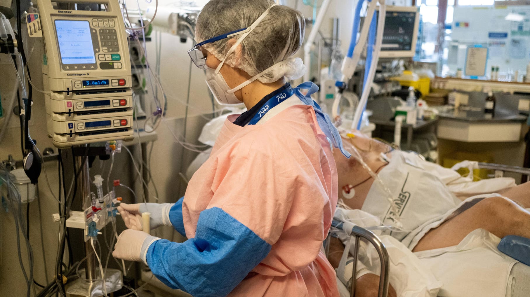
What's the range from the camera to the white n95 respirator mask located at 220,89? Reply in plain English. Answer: The white n95 respirator mask located at 220,89 is at a depth of 1.40 meters.
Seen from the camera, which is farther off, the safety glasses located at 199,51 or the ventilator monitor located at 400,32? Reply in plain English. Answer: Of the safety glasses located at 199,51 and the ventilator monitor located at 400,32, the more remote from the camera is the ventilator monitor.
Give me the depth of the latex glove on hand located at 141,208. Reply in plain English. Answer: The camera sees the latex glove on hand located at 141,208 at a depth of 1.55 meters.
